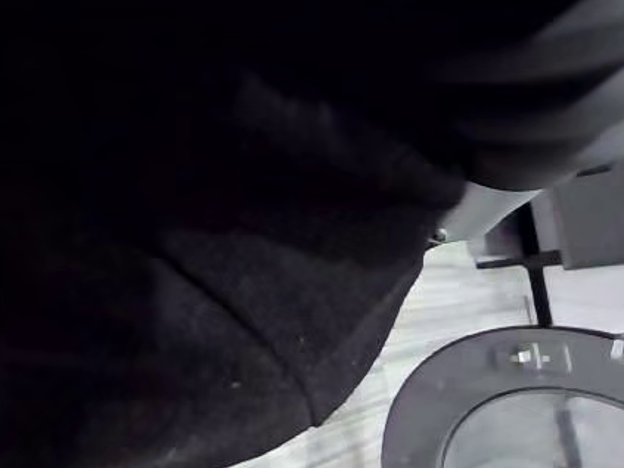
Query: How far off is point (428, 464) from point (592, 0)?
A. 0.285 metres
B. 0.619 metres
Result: B. 0.619 metres
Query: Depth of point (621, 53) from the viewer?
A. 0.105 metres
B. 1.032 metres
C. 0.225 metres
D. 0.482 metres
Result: A. 0.105 metres
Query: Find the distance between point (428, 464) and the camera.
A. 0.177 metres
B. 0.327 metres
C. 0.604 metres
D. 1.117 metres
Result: C. 0.604 metres
